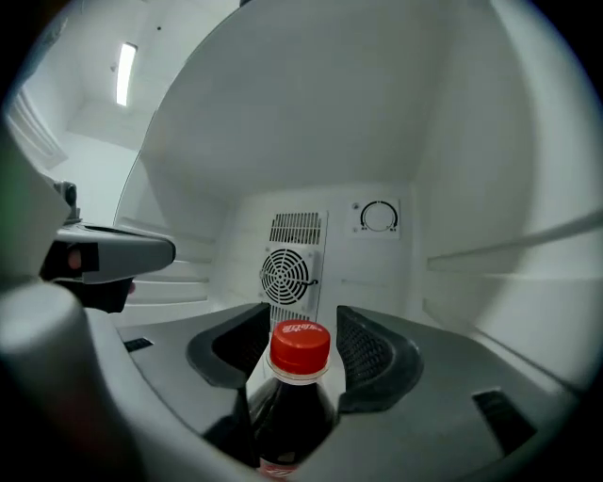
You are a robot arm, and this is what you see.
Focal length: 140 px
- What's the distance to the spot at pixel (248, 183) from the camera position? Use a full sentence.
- The range from the camera to the spot at pixel (248, 183) is 0.214 m.
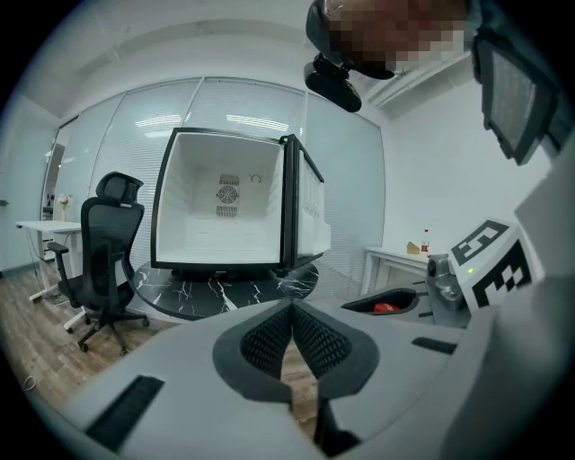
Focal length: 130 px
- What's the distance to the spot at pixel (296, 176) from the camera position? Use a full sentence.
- The range from the camera to the spot at pixel (296, 176) is 0.405 m.
